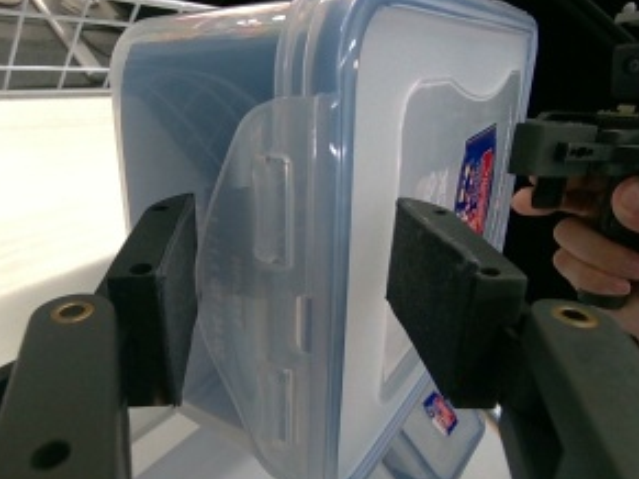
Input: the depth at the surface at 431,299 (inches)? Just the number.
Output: 3.7
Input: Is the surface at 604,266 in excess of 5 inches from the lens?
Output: yes
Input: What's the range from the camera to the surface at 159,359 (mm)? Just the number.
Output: 80
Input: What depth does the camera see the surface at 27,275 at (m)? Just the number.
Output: 0.346
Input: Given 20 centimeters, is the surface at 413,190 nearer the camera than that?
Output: yes
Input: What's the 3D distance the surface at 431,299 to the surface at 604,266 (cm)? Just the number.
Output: 22.0
